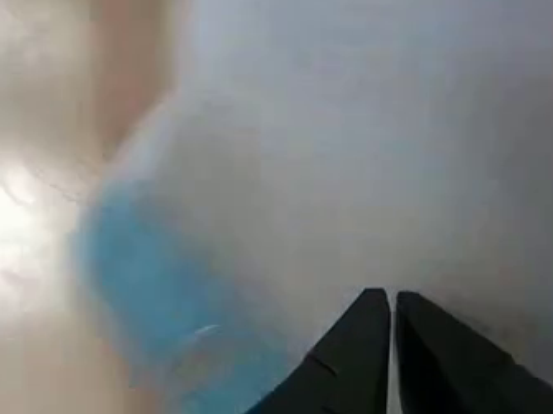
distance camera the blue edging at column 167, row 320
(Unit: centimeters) 14.4 centimeters
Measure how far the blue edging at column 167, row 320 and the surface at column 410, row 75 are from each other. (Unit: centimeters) 8.7 centimeters
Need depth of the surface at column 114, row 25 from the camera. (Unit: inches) 6.7 inches
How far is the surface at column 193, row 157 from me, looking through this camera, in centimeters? 14.6 centimeters
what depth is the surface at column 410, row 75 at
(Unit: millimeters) 115 millimeters
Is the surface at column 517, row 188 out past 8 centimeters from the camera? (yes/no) Yes
